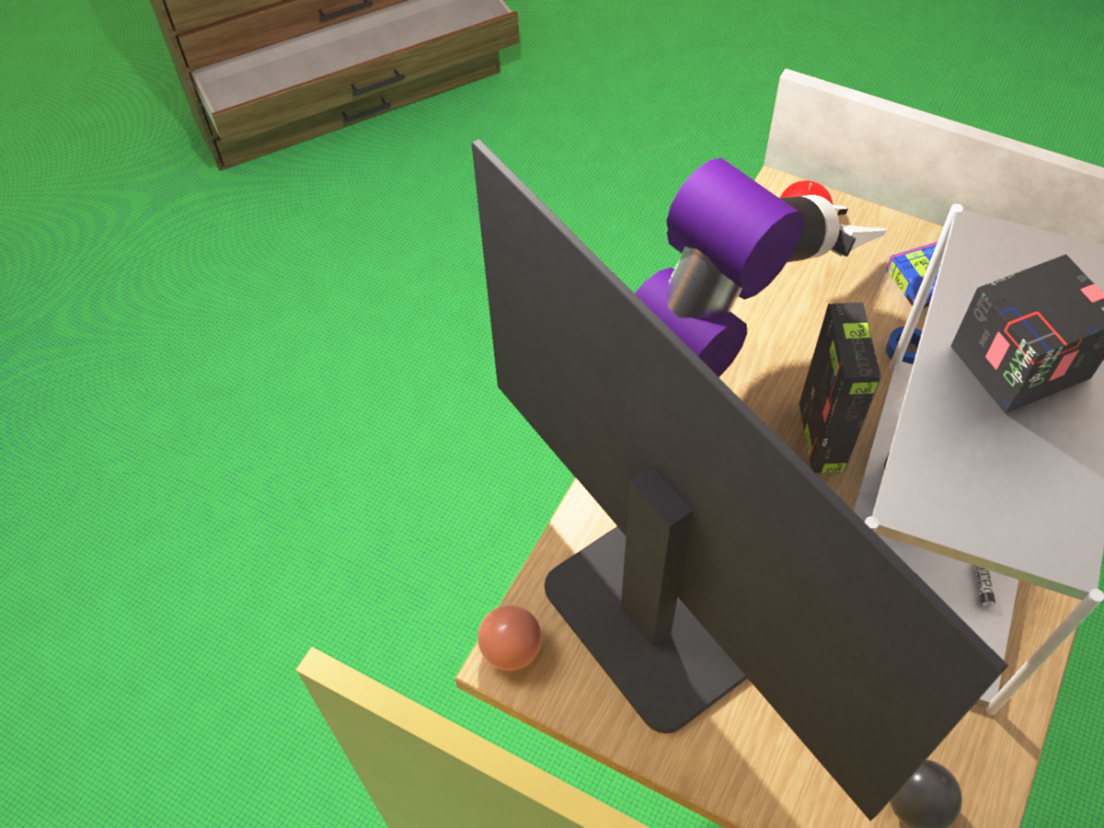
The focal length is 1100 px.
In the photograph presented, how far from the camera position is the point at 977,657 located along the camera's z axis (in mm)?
683

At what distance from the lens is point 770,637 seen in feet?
3.10

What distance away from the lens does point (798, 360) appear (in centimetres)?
137.6

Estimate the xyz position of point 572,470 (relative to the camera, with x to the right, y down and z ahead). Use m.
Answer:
(0.022, 0.060, 1.167)

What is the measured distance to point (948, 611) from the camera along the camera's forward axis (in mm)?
692

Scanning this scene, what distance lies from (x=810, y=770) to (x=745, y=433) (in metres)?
0.47

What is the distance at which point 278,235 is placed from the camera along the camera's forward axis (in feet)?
8.83

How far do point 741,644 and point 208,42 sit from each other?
6.837 feet

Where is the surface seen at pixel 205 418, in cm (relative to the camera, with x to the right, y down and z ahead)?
(-75.4, 0.9, 239.6)

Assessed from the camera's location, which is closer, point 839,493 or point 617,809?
point 839,493

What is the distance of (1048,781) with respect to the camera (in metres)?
1.93

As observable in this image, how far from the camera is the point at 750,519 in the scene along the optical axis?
858mm

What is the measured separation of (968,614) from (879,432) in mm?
236

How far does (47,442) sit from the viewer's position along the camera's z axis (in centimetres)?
237.0

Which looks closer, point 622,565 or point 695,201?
point 695,201

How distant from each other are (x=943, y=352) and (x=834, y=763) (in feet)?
1.27

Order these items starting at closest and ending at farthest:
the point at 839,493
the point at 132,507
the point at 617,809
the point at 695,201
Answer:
the point at 695,201 < the point at 839,493 < the point at 617,809 < the point at 132,507
